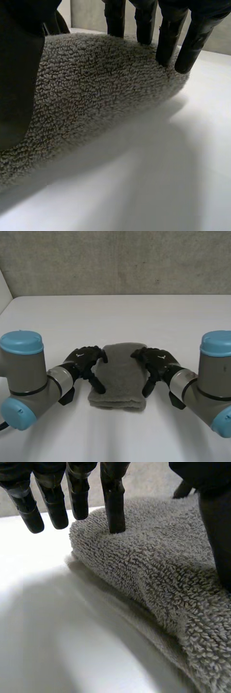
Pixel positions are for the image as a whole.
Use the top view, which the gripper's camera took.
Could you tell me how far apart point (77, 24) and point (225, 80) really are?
Best guess: 705 millimetres.

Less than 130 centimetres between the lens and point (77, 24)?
Yes.

